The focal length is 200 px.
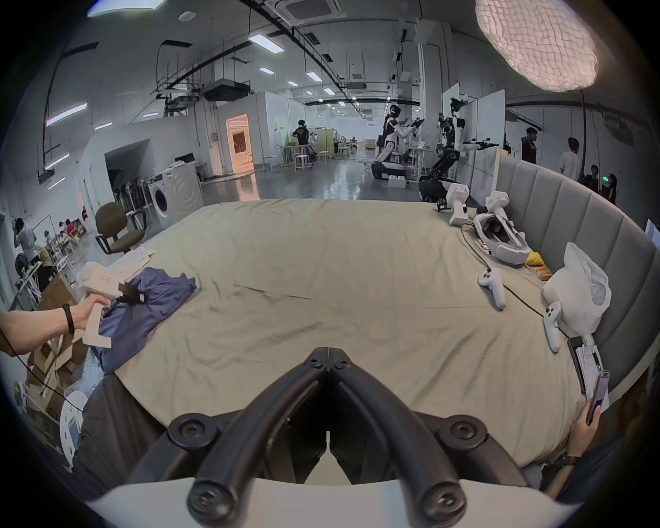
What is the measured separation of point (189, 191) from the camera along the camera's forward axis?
2151 mm

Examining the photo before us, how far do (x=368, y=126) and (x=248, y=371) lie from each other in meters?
7.626

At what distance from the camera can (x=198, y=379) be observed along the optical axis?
26.5 cm

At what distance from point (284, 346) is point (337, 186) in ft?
11.331

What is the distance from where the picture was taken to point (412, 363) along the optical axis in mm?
294

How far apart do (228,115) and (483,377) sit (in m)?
8.854

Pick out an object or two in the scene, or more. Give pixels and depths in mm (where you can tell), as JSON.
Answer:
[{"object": "headset", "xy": [499, 238], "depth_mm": 603}, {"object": "plastic bag", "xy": [577, 288]}, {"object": "grey headboard", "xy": [572, 229]}, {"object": "shirt", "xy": [151, 304]}]

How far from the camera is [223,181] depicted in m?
5.233

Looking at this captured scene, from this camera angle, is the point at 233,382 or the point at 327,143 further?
the point at 327,143

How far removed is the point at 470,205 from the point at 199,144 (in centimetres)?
857.3

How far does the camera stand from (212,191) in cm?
435.7

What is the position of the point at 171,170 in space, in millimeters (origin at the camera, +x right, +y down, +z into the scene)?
(-2013, -1192, 1779)

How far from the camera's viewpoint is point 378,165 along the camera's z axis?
11.583ft

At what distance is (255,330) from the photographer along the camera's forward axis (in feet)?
1.205

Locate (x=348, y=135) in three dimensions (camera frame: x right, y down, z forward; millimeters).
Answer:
(653, -4625, 6122)

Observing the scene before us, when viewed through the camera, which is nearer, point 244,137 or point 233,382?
point 233,382

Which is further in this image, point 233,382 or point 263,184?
point 263,184

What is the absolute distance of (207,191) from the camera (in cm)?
446.2
